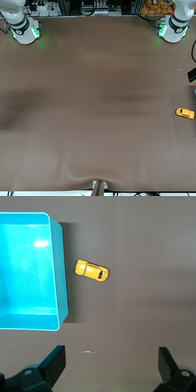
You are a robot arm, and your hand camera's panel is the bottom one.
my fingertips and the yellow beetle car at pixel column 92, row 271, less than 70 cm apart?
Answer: yep
